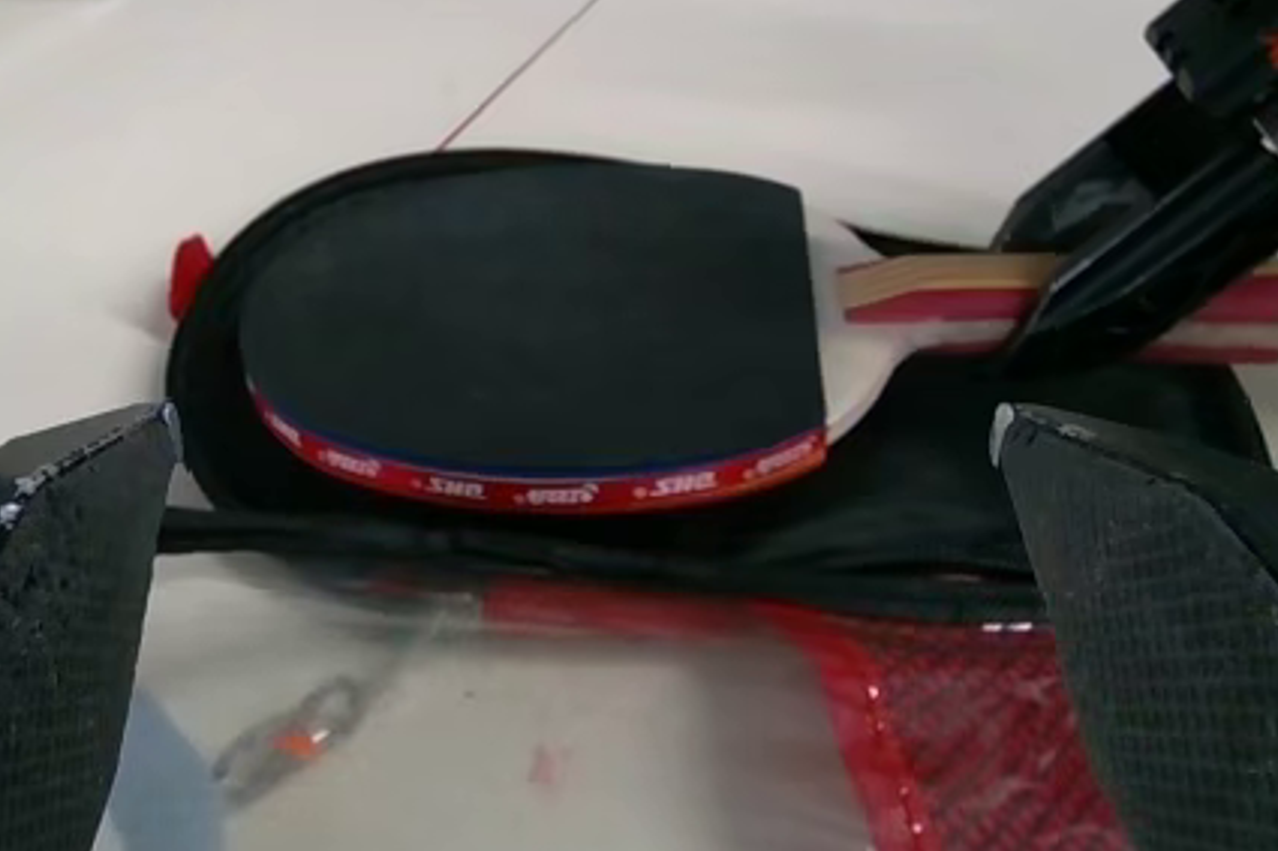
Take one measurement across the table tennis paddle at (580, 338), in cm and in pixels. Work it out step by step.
Real size ≈ 18.7 cm
Edge pixels: (242, 338), (1002, 338)
Apparent size = 1002 - 242 = 760 px
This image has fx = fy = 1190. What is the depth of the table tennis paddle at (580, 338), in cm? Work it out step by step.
Depth = focal length * real size / apparent size = 1190 * 18.7 / 760 = 29.3 cm
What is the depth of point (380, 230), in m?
0.343
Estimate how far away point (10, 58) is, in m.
0.447
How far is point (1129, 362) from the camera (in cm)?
27.9
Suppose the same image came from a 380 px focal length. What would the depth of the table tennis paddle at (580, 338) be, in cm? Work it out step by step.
Depth = focal length * real size / apparent size = 380 * 18.7 / 760 = 9.3 cm
